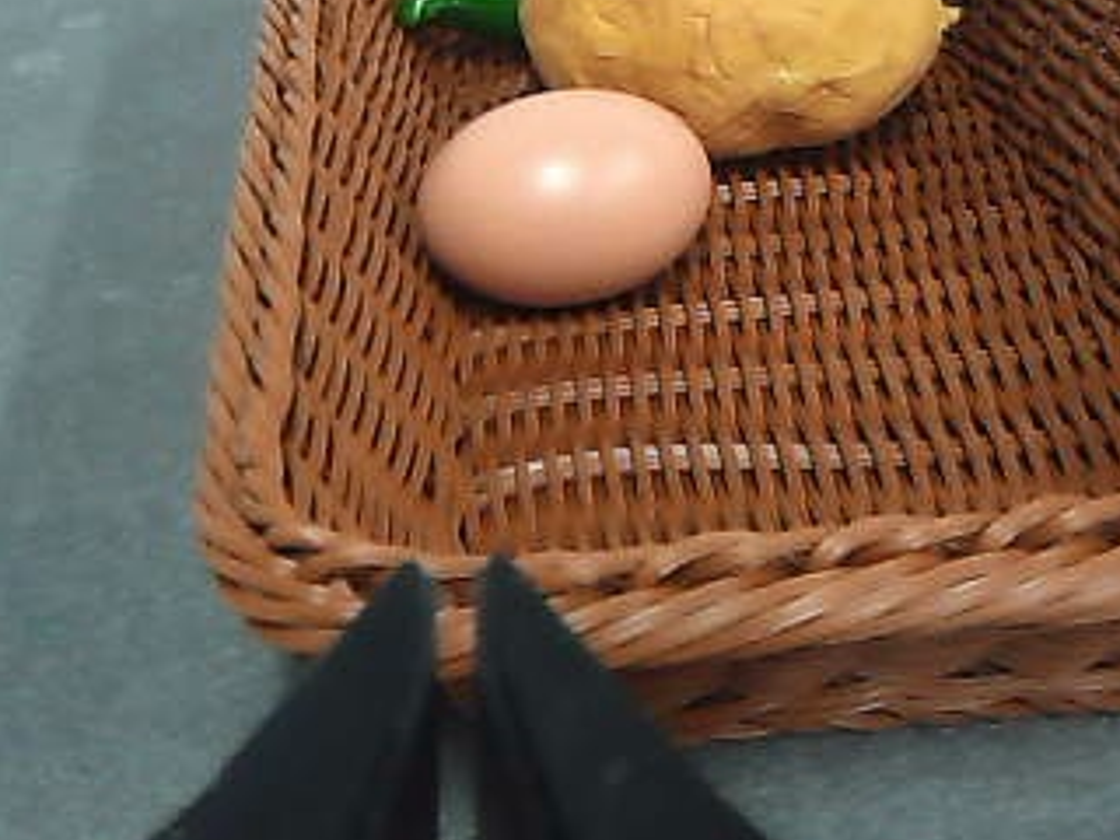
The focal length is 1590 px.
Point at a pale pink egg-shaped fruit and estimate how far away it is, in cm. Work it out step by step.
Pixel: (558, 197)
Endpoints: (426, 232), (707, 161)
Size in the image = √((707 − 426)² + (232 − 161)²) = 290 px
Real size ≈ 5.8 cm
Depth = focal length × real size / size in the image = 1590 × 5.8 / 290 = 31.8 cm
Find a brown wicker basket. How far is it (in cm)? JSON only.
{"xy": [1097, 383], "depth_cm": 29.5}
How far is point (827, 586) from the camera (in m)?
0.196
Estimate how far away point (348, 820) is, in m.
0.085
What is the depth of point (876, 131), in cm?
37.4
